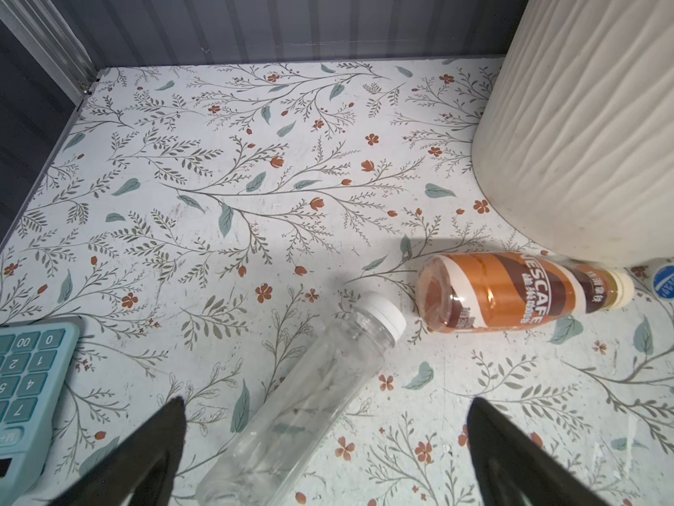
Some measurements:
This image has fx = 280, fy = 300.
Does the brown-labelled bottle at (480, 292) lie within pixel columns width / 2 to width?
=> Yes.
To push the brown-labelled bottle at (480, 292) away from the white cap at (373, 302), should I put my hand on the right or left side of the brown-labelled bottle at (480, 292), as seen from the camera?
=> Left.
